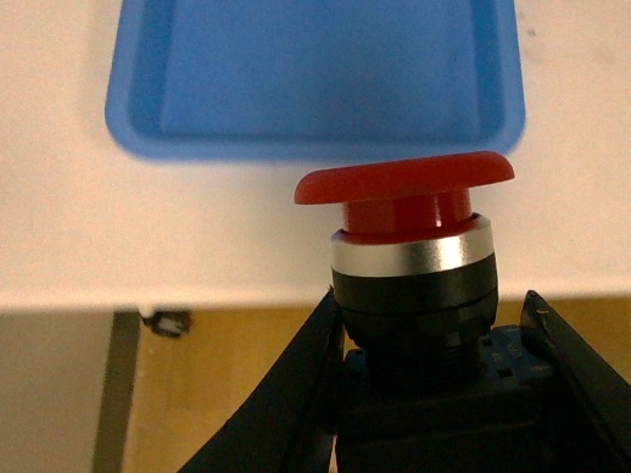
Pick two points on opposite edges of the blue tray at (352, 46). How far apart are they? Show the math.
True size ≈ 25.9 cm
Opposite edges: (119, 24), (514, 24)
Size in the image = 514 - 119 = 395 px
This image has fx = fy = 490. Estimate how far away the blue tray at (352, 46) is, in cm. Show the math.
Depth = focal length * true size / size in the image = 490 * 25.9 / 395 = 32.1 cm
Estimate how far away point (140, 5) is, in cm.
31.2
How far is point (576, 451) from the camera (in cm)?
7.2
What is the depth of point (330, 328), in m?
0.080
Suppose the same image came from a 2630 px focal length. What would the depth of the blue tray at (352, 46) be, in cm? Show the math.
Depth = focal length * true size / size in the image = 2630 * 25.9 / 395 = 172.4 cm
